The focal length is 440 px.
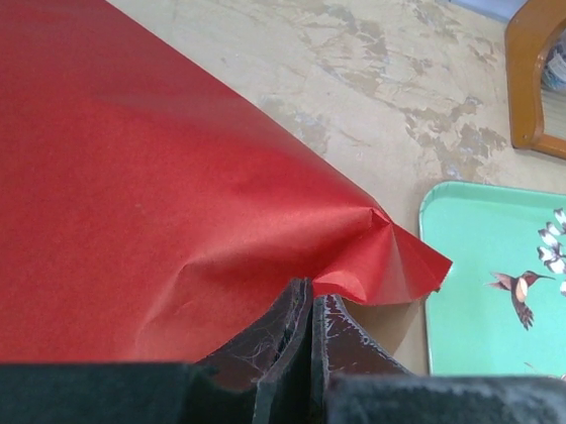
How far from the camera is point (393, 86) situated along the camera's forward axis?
46.1cm

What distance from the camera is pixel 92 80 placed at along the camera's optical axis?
0.279 m

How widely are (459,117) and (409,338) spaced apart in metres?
0.251

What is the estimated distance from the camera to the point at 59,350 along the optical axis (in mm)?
248

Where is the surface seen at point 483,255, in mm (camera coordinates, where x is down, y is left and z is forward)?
(43, -198, 408)

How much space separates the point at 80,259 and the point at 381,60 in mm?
362

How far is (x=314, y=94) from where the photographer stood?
43.6cm

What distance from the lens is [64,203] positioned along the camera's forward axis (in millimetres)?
268

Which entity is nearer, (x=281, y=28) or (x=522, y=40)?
(x=281, y=28)

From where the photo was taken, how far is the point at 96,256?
0.257 metres

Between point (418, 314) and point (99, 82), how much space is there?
30.6 centimetres

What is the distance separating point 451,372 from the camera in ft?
1.192

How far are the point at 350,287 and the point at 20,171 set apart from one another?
0.230 metres

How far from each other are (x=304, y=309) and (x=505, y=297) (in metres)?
0.359

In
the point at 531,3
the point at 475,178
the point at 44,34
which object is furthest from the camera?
the point at 531,3

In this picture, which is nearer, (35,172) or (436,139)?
(35,172)

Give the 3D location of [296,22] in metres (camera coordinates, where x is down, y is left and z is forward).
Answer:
(-0.201, -0.016, 0.463)

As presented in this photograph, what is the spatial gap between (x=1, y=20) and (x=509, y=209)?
1.492 ft

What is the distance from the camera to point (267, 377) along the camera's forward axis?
0.226 feet

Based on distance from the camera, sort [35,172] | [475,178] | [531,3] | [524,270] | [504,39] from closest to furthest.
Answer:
1. [35,172]
2. [524,270]
3. [475,178]
4. [531,3]
5. [504,39]

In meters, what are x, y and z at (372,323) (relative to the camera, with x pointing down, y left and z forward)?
(0.089, -0.072, 0.342)

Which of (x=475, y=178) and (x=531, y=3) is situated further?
(x=531, y=3)

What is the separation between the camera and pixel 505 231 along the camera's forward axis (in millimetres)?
422
